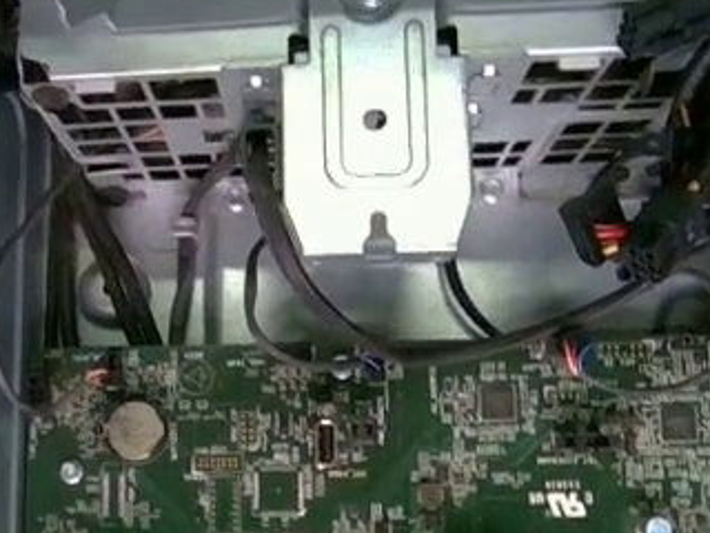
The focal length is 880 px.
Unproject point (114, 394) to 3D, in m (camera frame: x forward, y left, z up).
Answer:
(0.286, 0.080, -0.042)

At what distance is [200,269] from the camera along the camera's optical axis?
12.09 inches

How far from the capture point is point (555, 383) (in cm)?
30.4

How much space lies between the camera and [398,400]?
297 millimetres

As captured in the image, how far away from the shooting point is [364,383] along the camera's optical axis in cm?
29.6

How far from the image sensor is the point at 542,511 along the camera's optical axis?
0.295m

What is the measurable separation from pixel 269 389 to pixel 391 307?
0.050m

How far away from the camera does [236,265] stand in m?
0.311

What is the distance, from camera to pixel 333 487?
289 mm

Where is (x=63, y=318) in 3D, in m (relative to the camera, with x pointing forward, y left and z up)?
(0.294, 0.100, -0.017)

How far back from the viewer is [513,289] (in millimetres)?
315
